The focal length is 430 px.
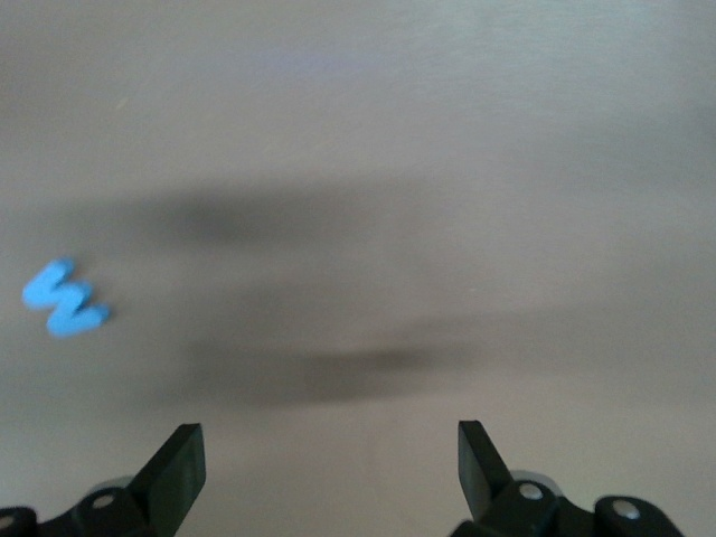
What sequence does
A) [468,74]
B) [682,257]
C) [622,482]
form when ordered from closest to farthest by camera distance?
[468,74] → [682,257] → [622,482]

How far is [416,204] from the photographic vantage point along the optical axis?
8.00 inches

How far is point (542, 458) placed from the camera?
0.250 m

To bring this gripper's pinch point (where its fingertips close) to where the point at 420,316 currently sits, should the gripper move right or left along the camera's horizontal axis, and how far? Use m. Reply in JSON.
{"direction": "right", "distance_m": 0.042}

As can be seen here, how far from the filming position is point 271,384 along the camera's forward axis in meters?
0.245

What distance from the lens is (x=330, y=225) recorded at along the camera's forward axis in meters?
0.210

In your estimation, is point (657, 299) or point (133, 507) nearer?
point (133, 507)

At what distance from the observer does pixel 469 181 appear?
198 mm

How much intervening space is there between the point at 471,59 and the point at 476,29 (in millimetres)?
11

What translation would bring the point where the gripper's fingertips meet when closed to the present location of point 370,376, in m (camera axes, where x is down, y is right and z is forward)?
(-0.001, 0.017, 0.074)

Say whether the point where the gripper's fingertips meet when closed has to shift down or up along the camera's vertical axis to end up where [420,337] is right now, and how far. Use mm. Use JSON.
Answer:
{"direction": "up", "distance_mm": 25}

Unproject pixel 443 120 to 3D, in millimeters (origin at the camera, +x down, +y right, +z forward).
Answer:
(-66, 37, 189)

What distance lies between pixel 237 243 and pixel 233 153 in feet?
0.143

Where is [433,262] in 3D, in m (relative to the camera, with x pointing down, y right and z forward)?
(-0.004, 0.036, 0.212)

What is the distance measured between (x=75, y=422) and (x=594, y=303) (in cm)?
30.8

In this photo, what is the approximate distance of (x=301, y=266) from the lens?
219mm

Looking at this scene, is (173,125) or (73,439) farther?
(73,439)

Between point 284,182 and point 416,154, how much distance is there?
0.206 feet

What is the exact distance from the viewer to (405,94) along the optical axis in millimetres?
187

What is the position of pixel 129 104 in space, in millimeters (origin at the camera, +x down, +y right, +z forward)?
(-76, -106, 197)

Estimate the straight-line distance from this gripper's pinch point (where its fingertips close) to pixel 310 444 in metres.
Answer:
0.106

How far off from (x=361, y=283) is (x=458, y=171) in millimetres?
71

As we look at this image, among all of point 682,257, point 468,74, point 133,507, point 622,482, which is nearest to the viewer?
point 133,507

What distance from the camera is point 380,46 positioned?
18.1 centimetres

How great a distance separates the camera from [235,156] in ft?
0.661

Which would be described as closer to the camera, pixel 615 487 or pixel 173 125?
pixel 173 125

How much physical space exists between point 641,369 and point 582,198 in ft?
0.331
